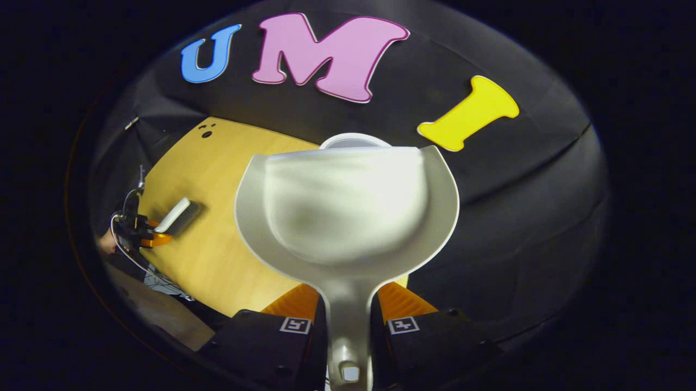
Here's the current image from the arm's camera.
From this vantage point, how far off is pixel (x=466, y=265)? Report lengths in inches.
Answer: about 21.1 inches
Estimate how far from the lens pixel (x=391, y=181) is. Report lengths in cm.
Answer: about 17.2 centimetres
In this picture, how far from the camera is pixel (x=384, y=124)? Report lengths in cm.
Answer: about 43.3 centimetres
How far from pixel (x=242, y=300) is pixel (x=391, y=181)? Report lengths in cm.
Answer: about 46.1 centimetres
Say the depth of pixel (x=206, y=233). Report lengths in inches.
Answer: about 14.4 inches
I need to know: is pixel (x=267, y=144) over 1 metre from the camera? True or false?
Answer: false
